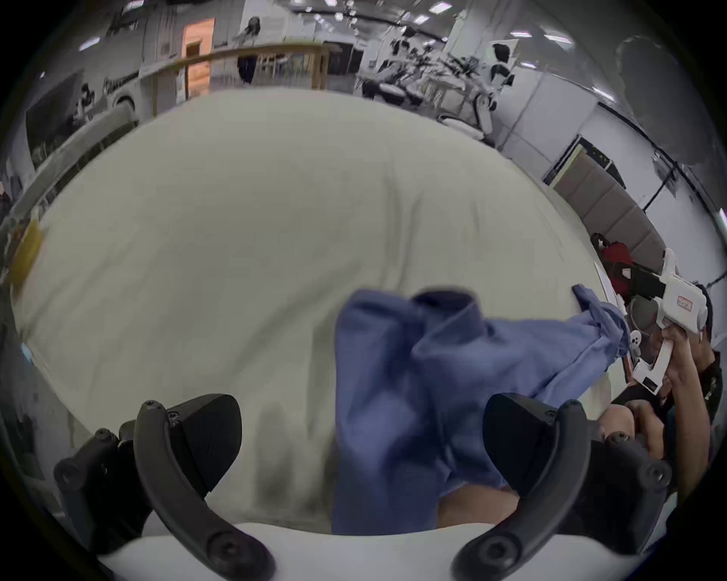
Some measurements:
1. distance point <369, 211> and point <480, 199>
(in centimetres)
Approximately 25.0 centimeters
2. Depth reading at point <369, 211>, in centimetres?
Approximately 22.4 centimeters
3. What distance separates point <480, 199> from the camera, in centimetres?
Approximately 33.7 centimeters
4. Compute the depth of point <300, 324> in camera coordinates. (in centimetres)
Approximately 14.0 centimeters
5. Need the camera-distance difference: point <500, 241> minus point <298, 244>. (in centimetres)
Approximately 9.8 centimeters
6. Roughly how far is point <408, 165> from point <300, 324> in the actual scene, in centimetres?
Approximately 32.2 centimeters
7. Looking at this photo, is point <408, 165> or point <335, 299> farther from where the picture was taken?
Point <408, 165>
